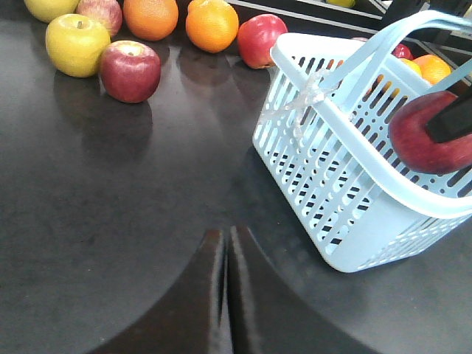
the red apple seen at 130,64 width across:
8 cm
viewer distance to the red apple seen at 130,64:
47 cm
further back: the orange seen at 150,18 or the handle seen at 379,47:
the orange
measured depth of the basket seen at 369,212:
34 cm
